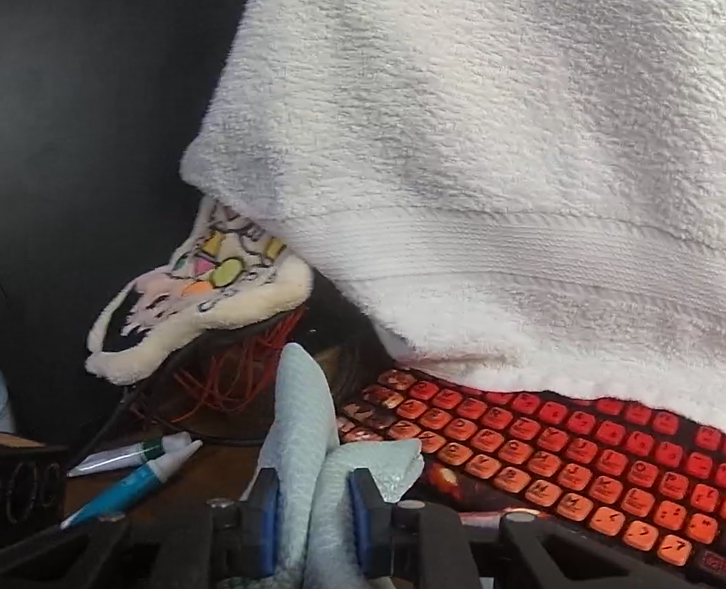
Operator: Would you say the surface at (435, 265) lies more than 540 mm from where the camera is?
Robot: Nope.
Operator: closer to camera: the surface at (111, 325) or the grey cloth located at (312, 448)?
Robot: The grey cloth located at (312, 448).
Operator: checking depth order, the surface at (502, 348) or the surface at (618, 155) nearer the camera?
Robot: The surface at (618, 155).
